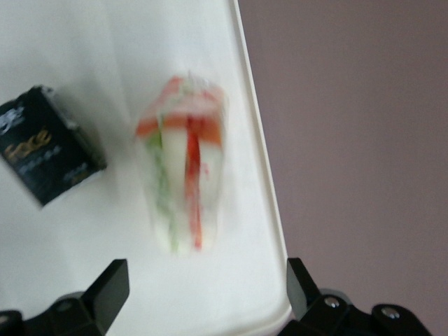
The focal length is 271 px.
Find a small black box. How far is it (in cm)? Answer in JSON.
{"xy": [49, 143], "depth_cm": 19.4}
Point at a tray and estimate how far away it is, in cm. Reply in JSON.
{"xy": [105, 63], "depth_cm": 22.2}
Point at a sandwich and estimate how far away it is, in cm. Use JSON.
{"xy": [183, 169], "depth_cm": 20.4}
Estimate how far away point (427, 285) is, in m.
0.32
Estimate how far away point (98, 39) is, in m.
0.22
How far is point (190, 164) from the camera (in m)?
0.20
